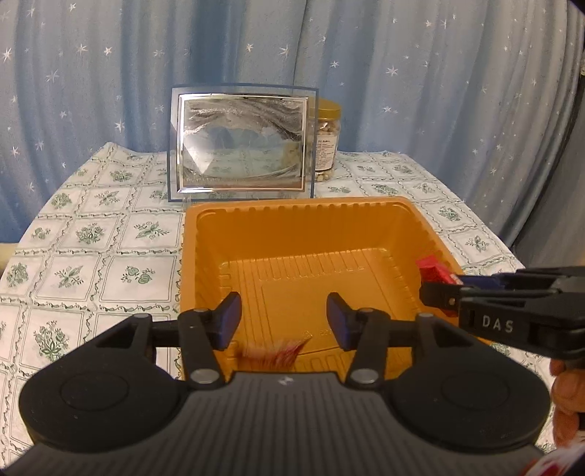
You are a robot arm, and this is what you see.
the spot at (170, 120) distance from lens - 34.0 cm
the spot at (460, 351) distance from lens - 6.1 cm
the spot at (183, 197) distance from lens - 37.7 cm
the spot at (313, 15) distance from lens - 43.0 cm
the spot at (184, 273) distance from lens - 20.9 cm
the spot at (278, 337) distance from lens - 24.4 cm
